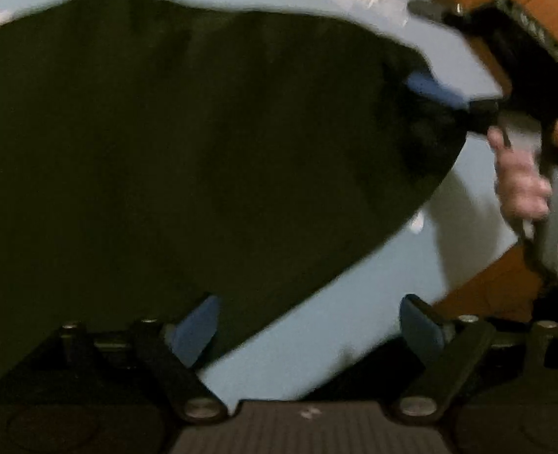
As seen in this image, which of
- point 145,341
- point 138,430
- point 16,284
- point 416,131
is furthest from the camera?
point 416,131

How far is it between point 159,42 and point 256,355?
214 mm

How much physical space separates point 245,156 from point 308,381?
143 mm

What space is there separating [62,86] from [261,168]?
0.139 meters

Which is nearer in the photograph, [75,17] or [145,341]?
[145,341]

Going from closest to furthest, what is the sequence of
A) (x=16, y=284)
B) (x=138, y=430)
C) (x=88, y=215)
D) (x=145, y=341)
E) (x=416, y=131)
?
(x=138, y=430), (x=145, y=341), (x=16, y=284), (x=88, y=215), (x=416, y=131)

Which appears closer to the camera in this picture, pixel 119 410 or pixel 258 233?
pixel 119 410

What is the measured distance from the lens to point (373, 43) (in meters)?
0.315

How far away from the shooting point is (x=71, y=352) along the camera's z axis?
81mm

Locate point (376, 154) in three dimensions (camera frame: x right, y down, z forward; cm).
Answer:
(8.0, -6.0, 28.9)

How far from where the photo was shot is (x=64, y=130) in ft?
0.571

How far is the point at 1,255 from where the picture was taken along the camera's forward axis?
0.450 feet

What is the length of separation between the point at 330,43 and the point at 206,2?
0.122 m

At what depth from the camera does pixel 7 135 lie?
15.4cm

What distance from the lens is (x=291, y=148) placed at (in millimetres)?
251

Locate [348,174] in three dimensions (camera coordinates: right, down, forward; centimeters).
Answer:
(5.2, -3.9, 26.7)

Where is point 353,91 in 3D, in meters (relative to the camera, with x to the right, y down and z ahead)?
(0.064, -0.118, 0.299)

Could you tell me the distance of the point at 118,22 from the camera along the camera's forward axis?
0.698 ft

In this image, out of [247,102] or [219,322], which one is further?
[247,102]

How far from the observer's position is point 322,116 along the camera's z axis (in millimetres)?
275

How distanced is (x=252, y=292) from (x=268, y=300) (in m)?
0.011

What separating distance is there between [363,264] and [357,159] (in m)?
0.084

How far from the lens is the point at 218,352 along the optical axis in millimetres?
178
